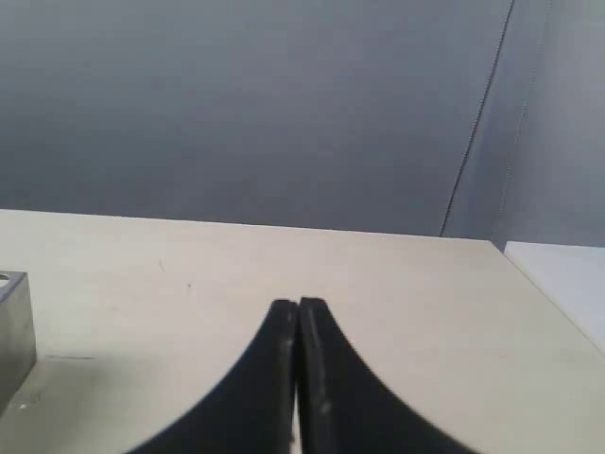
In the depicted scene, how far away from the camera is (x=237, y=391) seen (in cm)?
7.5

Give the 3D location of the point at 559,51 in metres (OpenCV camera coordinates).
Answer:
(0.477, -0.288, 0.870)

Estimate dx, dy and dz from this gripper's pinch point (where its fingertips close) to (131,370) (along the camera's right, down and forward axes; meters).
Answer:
(-0.147, 0.110, 0.290)

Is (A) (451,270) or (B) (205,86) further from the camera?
(B) (205,86)

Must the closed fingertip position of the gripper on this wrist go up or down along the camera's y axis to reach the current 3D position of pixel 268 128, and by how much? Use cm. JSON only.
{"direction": "up", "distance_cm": 18.8}

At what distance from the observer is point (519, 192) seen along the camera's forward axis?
991 millimetres

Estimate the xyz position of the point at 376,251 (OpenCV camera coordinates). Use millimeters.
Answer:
(108, 63, 666)

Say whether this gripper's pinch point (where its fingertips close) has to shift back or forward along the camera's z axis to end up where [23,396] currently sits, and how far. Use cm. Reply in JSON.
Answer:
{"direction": "forward", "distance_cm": 25.0}

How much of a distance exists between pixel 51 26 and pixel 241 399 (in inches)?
36.51

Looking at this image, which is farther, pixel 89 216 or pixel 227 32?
pixel 227 32

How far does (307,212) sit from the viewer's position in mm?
1003

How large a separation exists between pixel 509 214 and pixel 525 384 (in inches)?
25.62

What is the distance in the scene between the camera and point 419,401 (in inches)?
16.12

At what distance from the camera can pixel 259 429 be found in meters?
0.064

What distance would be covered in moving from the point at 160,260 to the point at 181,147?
388 millimetres

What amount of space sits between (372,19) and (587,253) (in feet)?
1.755

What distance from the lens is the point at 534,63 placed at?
92.3 centimetres

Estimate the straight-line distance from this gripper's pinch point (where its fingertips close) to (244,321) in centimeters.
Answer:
38.4

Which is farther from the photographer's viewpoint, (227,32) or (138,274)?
(227,32)

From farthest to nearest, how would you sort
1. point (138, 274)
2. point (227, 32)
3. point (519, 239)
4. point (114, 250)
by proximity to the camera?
point (519, 239) > point (227, 32) > point (114, 250) > point (138, 274)

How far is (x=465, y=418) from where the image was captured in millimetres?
396

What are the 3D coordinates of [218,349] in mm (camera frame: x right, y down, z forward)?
(-78, 135, 445)

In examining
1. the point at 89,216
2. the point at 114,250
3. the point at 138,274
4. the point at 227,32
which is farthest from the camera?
the point at 227,32

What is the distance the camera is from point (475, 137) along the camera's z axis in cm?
97.3

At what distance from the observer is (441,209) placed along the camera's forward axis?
40.95 inches

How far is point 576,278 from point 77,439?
0.616 metres

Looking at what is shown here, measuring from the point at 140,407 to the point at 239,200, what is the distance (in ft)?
2.053
